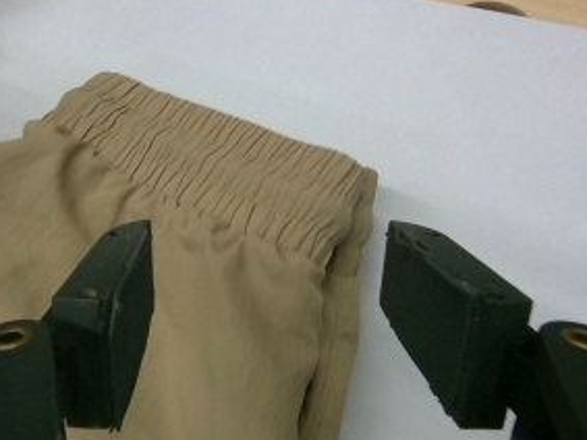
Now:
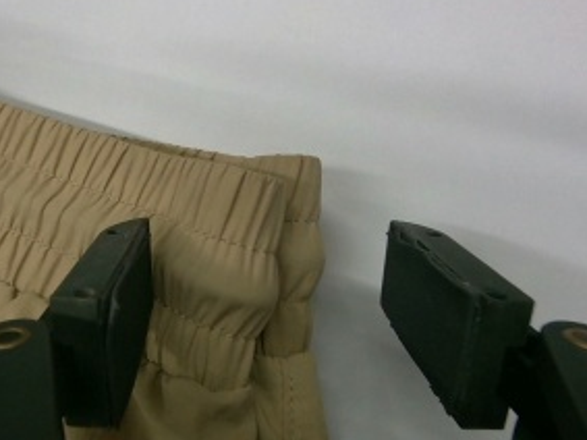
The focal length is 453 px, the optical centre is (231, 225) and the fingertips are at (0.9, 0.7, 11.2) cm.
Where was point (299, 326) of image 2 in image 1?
[354, 261]
